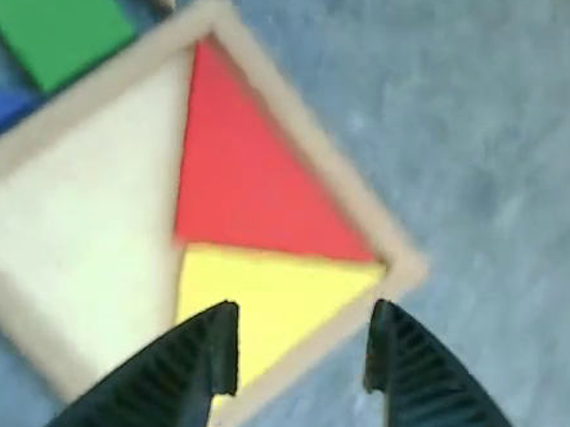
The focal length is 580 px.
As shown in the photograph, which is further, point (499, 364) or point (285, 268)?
point (499, 364)

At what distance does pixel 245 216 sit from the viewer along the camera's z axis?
188mm

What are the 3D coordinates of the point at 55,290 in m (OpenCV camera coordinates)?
(-0.074, 0.025, 0.187)

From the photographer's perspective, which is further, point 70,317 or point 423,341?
point 70,317

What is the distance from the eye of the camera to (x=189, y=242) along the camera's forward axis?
0.19 meters

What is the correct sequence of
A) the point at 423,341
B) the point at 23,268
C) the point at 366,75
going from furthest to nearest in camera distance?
the point at 366,75, the point at 23,268, the point at 423,341

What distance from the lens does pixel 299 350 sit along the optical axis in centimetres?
19.4

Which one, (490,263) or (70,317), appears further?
(490,263)

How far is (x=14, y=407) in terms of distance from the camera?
18.9 cm

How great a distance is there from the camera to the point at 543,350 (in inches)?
8.58

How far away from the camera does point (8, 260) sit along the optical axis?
184mm

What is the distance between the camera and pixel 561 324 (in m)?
0.22

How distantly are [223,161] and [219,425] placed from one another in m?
0.09

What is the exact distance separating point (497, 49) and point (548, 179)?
5.2 cm

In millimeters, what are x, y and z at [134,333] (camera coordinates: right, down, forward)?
(-50, 40, 191)

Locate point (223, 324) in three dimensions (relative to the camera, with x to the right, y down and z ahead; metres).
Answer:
(-0.012, 0.022, 0.113)

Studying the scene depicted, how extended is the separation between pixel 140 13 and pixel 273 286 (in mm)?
100

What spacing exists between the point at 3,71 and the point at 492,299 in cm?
18.5

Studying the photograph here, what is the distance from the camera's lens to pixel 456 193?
0.21 m

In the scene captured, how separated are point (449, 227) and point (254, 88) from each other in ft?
0.28

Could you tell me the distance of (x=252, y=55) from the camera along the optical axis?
188mm

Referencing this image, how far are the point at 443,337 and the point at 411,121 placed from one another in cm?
7.9

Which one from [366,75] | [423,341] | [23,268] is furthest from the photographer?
[366,75]
